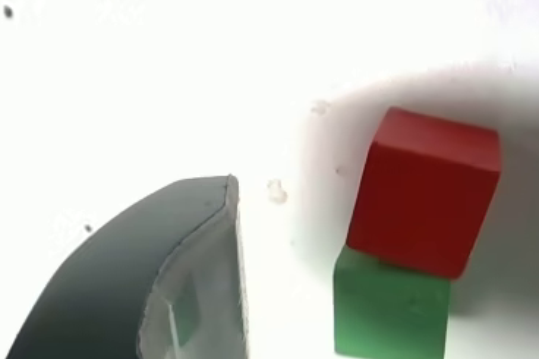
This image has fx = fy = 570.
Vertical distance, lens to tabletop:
22 cm.
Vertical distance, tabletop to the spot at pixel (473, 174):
4 cm.
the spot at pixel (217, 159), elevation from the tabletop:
0 cm.
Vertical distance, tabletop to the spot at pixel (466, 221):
4 cm.
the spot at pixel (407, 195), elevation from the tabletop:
4 cm.
